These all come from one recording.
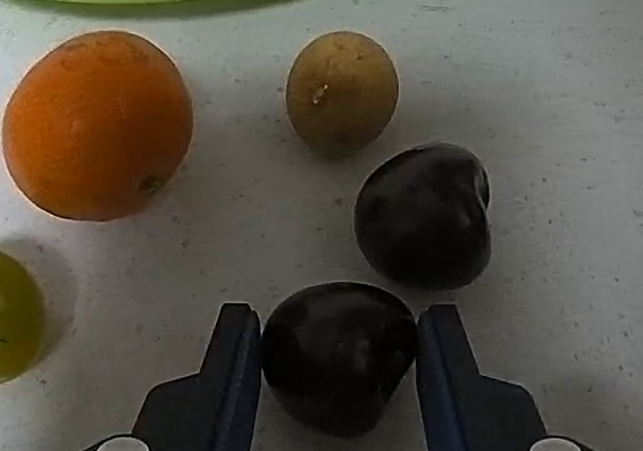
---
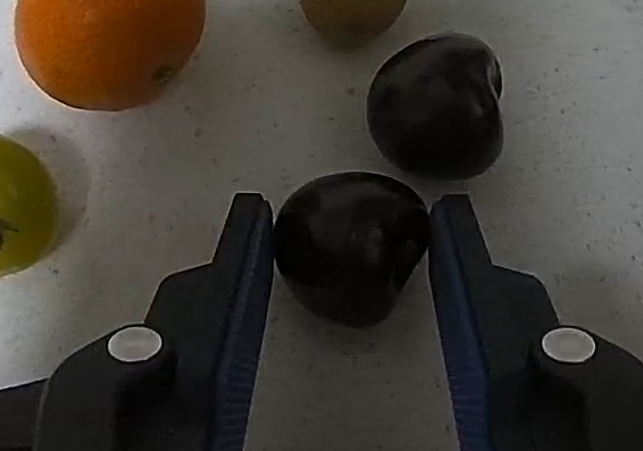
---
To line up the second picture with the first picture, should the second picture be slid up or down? down
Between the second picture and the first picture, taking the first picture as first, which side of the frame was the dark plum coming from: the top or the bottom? the bottom
